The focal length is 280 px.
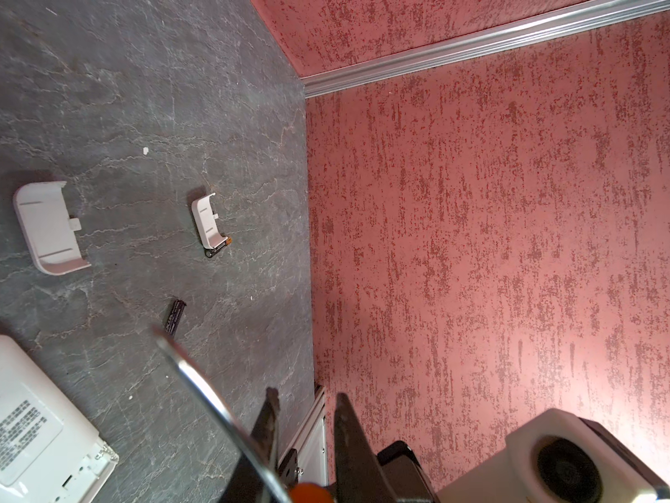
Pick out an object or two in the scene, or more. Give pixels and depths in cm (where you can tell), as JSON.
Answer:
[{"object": "small white cover", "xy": [207, 220], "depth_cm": 31.5}, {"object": "screwdriver", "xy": [206, 394]}, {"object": "grey floor", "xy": [81, 109], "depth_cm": 18.9}]

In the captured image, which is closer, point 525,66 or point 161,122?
point 161,122

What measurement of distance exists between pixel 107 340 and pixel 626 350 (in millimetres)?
839

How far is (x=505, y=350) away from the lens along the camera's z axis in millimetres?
650

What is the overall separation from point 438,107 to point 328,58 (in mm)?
270

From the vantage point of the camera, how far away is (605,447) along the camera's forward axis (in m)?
0.121

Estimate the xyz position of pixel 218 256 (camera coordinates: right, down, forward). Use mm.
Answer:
(-148, 6, 340)

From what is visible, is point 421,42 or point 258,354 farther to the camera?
point 421,42

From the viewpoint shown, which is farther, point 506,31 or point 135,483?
point 506,31

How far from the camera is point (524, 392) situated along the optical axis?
25.38 inches

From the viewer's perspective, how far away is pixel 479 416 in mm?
665

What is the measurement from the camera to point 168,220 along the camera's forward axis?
0.265m

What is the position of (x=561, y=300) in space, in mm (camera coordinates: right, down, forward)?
(451, 93, 625)

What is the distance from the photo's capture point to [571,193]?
0.618 m

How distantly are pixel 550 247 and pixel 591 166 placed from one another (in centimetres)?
16.0

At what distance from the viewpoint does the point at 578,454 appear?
12.4cm

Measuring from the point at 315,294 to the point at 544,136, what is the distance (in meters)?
0.590

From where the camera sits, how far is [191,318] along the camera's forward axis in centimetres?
29.2
